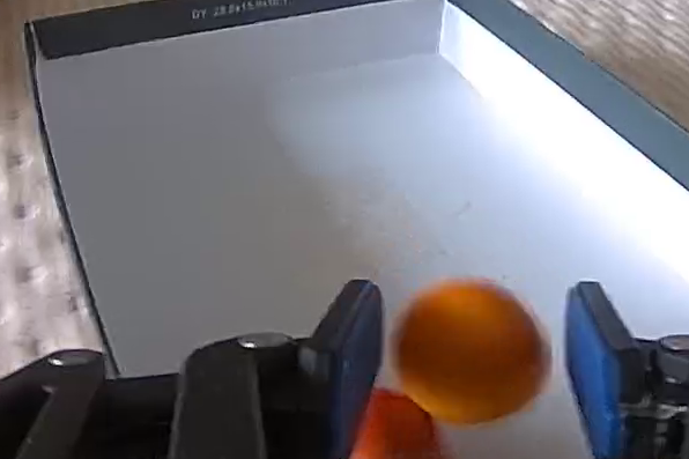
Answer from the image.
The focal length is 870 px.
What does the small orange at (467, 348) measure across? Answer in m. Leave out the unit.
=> 0.03
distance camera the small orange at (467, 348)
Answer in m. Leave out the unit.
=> 0.14
